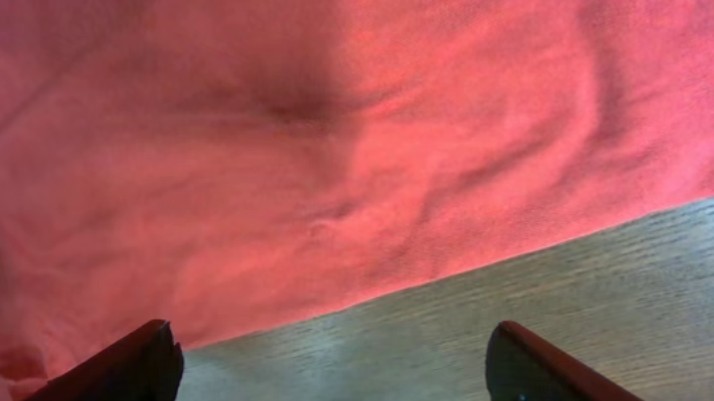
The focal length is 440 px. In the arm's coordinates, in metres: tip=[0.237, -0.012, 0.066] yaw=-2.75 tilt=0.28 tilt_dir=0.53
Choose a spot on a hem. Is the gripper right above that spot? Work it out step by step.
Hem: at (354, 294)
Spot straight below the gripper: (389, 188)
Offset right in the picture ≈ -0.012 m
Offset up in the picture ≈ -0.055 m
Picture right, in the arm's axes = (cos(yaw), sin(yaw)) = (cos(-2.75), sin(-2.75)) = (-0.924, -0.382)
Picture up, in the arm's axes = (-sin(yaw), cos(yaw)) = (0.382, -0.924)
Move = offset right × picture right + offset up × picture up = -0.012 × (-0.924, -0.382) + (-0.055) × (0.382, -0.924) = (-0.010, 0.055) m
Target = tip + move = (0.237, -0.012) + (-0.010, 0.055) = (0.227, 0.043) m
Length of the move = √((-0.010)² + 0.055²) = 0.056 m
Lined up (within 0.02 m)? 0.056 ≥ 0.02, so no
